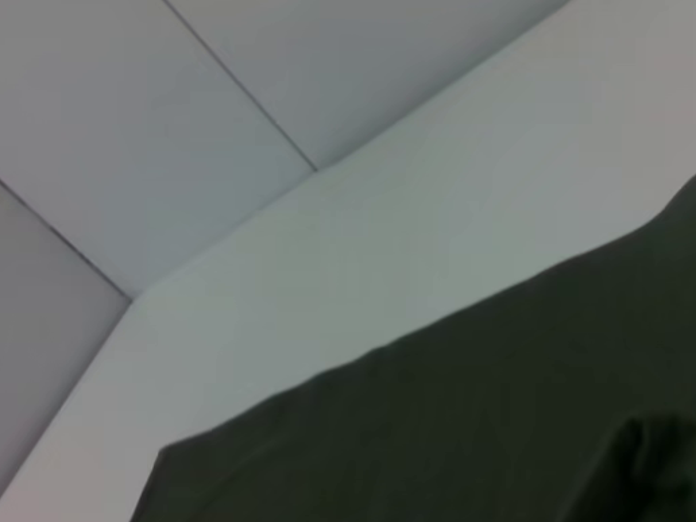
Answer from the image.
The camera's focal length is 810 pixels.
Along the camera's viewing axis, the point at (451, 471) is 42 centimeters out.
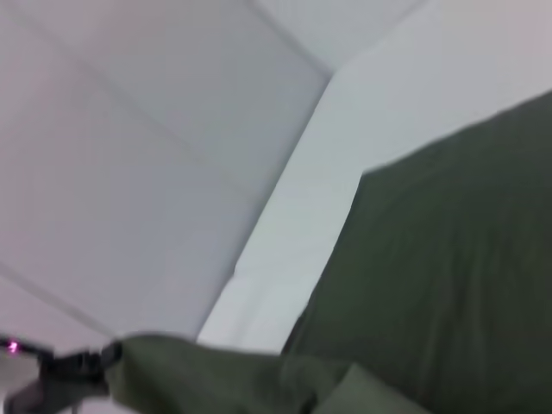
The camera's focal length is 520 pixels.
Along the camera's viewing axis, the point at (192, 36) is 117 centimeters out.
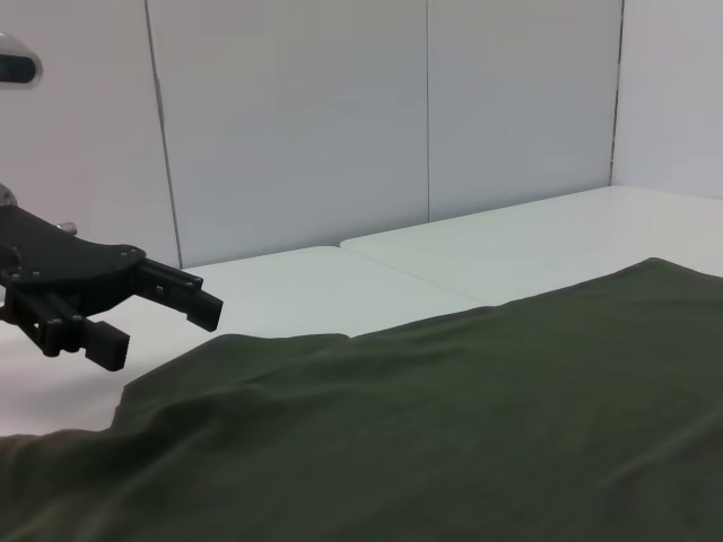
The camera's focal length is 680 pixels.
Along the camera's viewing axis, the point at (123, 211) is 83 centimeters out.
